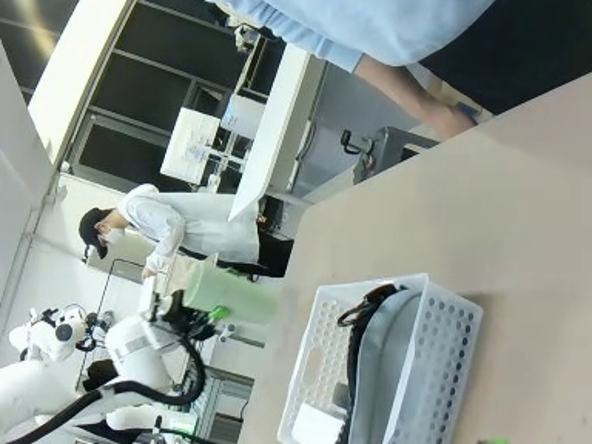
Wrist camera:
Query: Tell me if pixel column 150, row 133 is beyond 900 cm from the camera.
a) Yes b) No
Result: b) No
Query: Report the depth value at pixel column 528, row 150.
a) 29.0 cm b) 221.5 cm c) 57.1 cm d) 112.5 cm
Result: c) 57.1 cm
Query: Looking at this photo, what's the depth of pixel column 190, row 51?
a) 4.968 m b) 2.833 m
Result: a) 4.968 m
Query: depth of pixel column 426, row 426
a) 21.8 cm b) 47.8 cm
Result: b) 47.8 cm
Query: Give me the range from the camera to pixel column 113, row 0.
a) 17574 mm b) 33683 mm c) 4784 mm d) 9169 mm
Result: c) 4784 mm
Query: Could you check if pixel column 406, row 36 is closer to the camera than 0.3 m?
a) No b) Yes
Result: a) No
